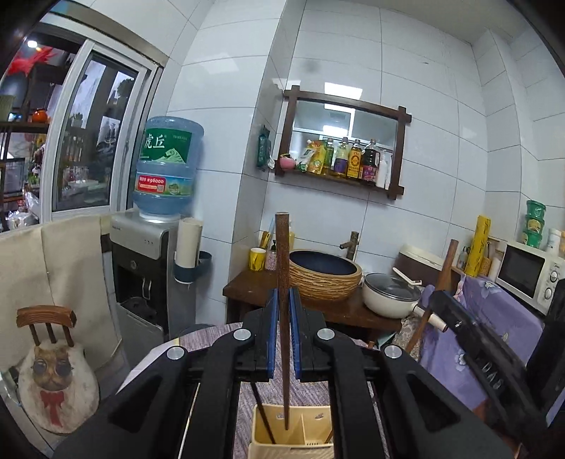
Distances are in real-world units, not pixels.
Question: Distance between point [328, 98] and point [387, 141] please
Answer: Point [328, 98] and point [387, 141] are 428 millimetres apart.

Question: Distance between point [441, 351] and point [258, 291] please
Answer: Point [441, 351] and point [258, 291] are 880 millimetres apart.

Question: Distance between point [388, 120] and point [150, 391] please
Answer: Point [388, 120] and point [150, 391] are 1428 millimetres apart.

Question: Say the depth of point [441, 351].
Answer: Point [441, 351] has a depth from the camera of 655 millimetres.

